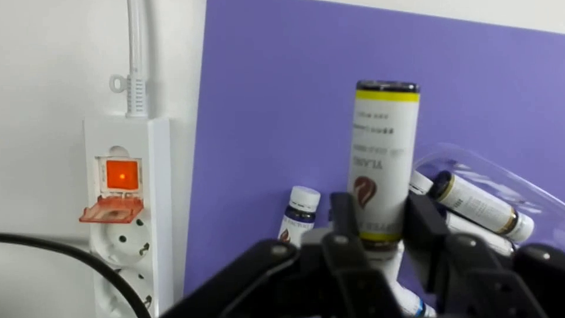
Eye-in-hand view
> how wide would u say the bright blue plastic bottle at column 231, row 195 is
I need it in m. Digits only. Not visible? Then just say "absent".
absent
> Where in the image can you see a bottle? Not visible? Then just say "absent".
column 385, row 148
